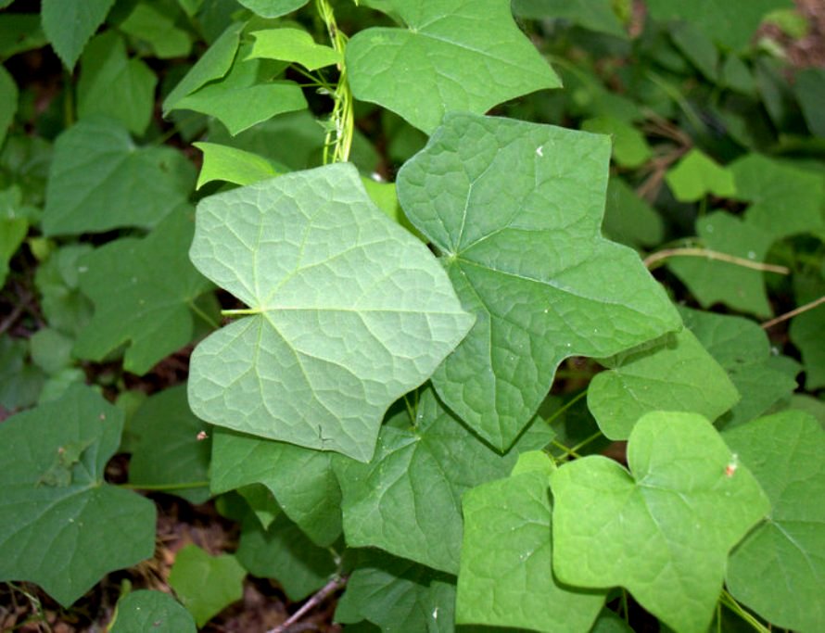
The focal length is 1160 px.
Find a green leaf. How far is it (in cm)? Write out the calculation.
Pixel: (526, 262)
Edges: (498, 120), (528, 421)
Size in pixels = sqrt((528 - 498)^2 + (421 - 120)^2) = 302 px
True size ≈ 10.9 cm
Distance = focal length * true size / size in pixels = 1160 * 10.9 / 302 = 41.9 cm
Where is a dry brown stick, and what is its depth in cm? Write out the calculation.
Pixel: (715, 257)
Edges: (648, 255), (789, 270)
Size in pixels = sqrt((789 - 648)^2 + (270 - 255)^2) = 142 px
True size ≈ 7.3 cm
Distance = focal length * true size / size in pixels = 1160 * 7.3 / 142 = 59.6 cm
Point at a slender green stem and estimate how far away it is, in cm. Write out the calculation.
Pixel: (164, 486)
Edges: (118, 487), (209, 485)
Size in pixels = sqrt((209 - 118)^2 + (487 - 485)^2) = 91 px
True size ≈ 4.0 cm
Distance = focal length * true size / size in pixels = 1160 * 4.0 / 91 = 51.0 cm
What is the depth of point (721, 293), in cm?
59.6
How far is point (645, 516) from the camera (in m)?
0.39
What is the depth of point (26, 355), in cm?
57.5
